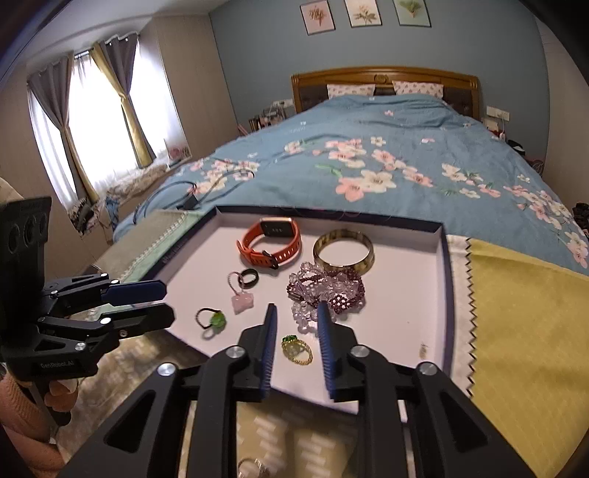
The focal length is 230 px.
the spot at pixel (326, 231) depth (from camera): 26 cm
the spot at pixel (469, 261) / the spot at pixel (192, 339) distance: 29 cm
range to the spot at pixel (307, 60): 166 cm
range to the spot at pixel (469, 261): 19 cm
